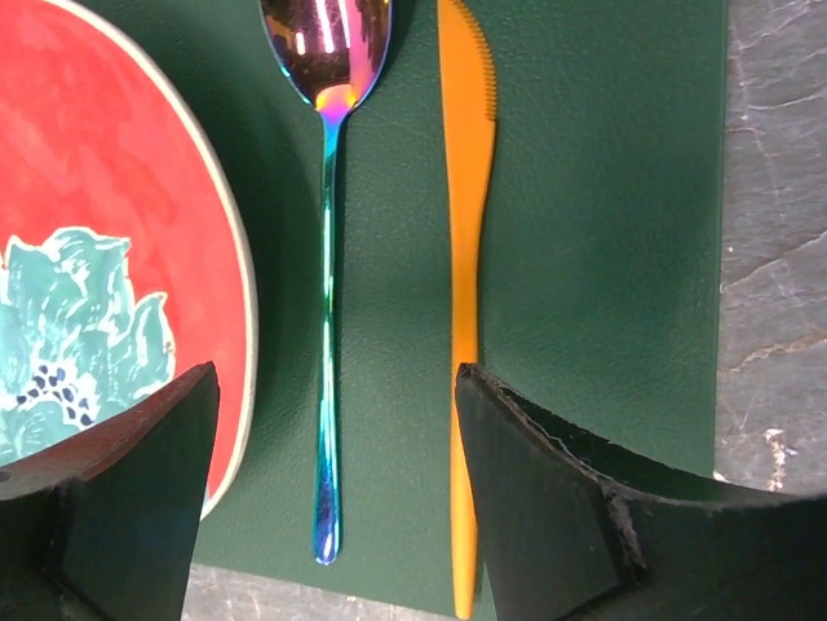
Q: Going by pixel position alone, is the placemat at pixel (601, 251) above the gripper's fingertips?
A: Yes.
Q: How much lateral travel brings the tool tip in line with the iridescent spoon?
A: Maybe 0.2 cm left.
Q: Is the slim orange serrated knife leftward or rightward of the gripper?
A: Right!
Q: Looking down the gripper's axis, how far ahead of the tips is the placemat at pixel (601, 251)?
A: Looks like 2.4 cm.
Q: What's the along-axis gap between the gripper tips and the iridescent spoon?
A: Around 6.7 cm to go.
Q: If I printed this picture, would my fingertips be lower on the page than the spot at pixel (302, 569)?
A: No.
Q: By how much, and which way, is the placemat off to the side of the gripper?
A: Probably 7.0 cm right.
